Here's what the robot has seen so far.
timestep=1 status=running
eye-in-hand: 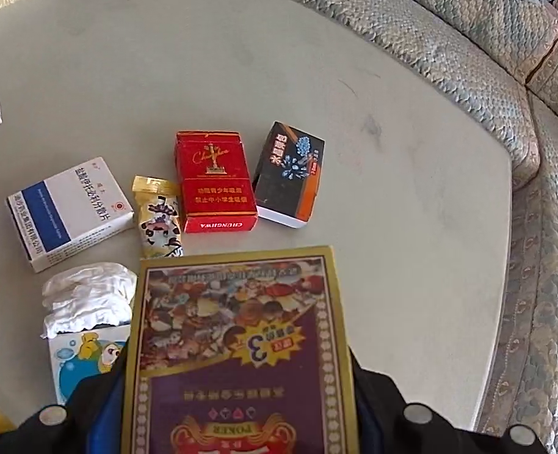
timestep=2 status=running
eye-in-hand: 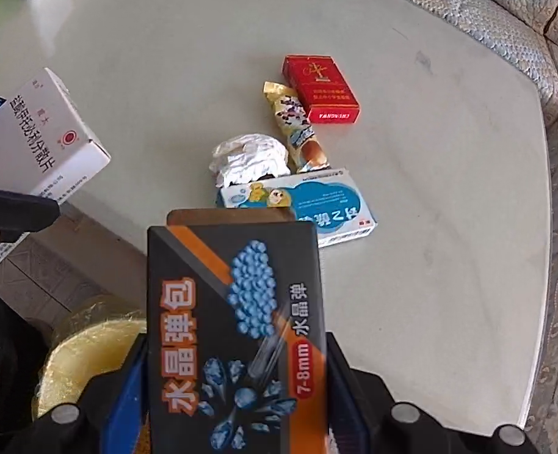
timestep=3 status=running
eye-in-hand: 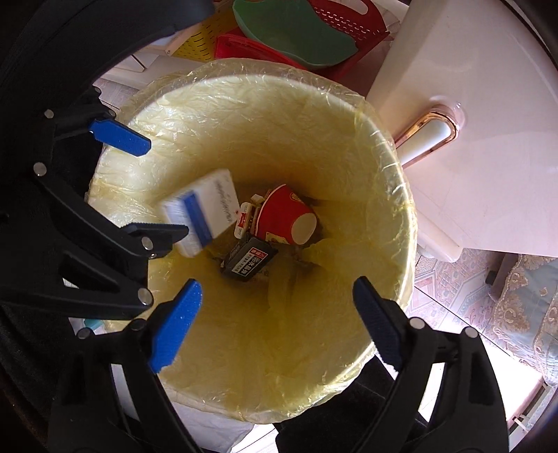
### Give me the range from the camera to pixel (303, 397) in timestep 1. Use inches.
3.3 in

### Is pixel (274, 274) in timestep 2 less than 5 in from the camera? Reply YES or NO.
YES

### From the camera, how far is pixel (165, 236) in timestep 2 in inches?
4.1 in

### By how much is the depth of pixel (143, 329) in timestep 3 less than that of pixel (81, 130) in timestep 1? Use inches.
9.6 in

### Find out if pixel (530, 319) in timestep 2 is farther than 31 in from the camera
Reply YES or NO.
NO

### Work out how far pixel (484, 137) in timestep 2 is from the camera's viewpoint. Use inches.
17.8 in

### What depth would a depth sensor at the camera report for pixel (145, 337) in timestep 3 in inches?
2.4 in

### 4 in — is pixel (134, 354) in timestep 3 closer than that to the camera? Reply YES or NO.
YES

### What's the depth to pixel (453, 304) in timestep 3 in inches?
19.8 in

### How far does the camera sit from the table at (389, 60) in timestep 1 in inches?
22.9 in

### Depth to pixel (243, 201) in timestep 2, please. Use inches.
11.2 in

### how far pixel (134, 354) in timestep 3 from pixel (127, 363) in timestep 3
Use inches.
0.2 in

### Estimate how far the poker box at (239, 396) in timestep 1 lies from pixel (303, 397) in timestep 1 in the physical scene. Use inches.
0.6 in

